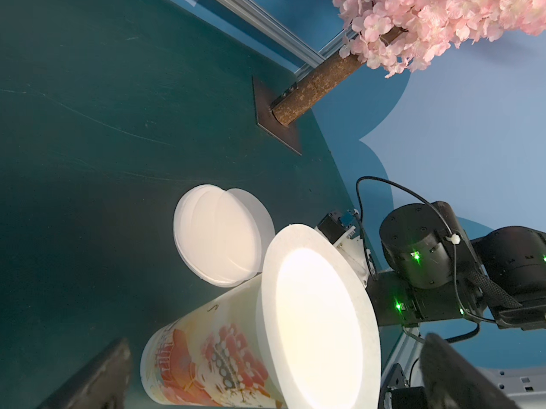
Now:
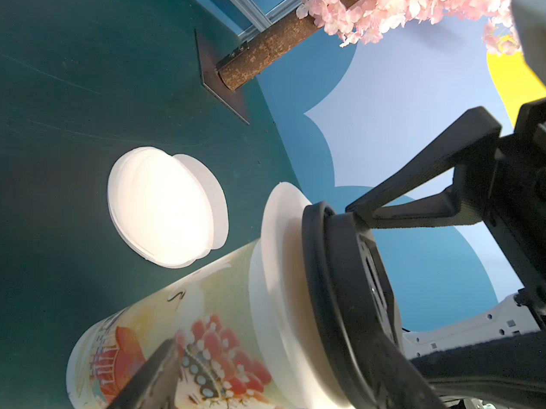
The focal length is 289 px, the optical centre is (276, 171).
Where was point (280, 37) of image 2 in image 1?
[326, 76]
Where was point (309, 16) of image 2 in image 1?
[352, 54]
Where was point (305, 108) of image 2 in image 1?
[359, 135]
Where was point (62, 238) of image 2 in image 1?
[140, 258]
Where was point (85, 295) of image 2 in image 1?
[154, 304]
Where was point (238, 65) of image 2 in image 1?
[289, 104]
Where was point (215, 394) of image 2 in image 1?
[233, 386]
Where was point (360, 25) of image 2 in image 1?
[404, 56]
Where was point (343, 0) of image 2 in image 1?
[383, 37]
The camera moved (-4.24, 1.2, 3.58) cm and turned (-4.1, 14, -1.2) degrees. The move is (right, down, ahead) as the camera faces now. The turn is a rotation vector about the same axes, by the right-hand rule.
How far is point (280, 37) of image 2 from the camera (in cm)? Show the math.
Match in image 1: (326, 76)
Lens distortion: small, but non-square pixels can throw off triangulation
Depth ≈ 50.6 cm
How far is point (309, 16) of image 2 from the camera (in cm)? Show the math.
Match in image 1: (352, 54)
Lens distortion: small, but non-square pixels can throw off triangulation
Depth ≈ 48.2 cm
